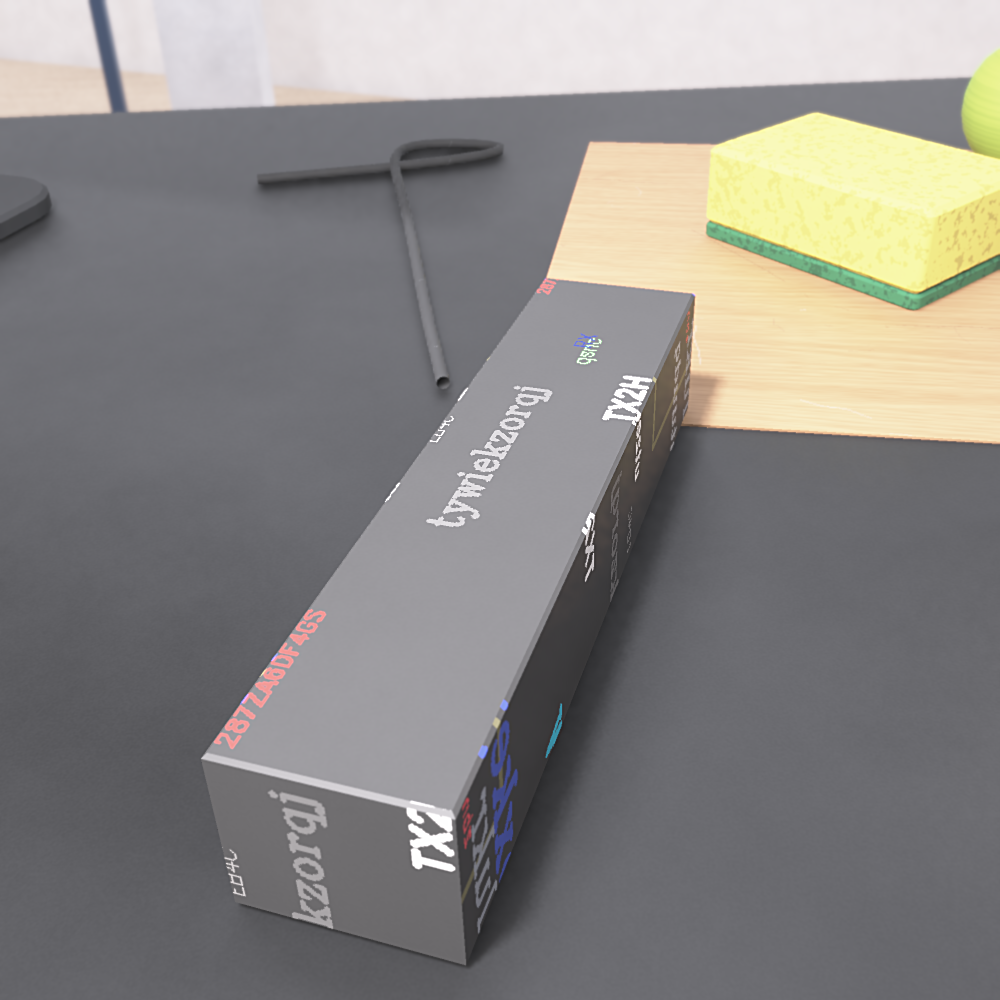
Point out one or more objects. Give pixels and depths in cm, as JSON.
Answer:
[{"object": "box", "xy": [456, 633], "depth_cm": 22.1}]

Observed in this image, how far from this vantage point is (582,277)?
17.59 inches

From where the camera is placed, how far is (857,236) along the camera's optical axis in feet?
1.376

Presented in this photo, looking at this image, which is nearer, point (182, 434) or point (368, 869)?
point (368, 869)

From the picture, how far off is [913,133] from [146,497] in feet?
1.388

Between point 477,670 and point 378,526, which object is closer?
point 477,670

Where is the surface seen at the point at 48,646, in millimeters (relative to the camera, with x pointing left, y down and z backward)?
(106, 34, -282)

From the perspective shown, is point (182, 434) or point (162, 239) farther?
point (162, 239)

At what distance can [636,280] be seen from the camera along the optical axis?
0.443 metres

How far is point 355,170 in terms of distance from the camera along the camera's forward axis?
1.798 feet

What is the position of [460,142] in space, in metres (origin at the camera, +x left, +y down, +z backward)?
(0.019, -0.172, -0.576)

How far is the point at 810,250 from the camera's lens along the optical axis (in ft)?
1.436

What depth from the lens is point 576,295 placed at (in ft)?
1.122

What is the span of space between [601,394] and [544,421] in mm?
19

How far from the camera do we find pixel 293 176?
54.4cm

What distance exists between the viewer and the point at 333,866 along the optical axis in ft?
0.665

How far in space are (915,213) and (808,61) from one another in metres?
2.758

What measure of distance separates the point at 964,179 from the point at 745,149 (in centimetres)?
8.0
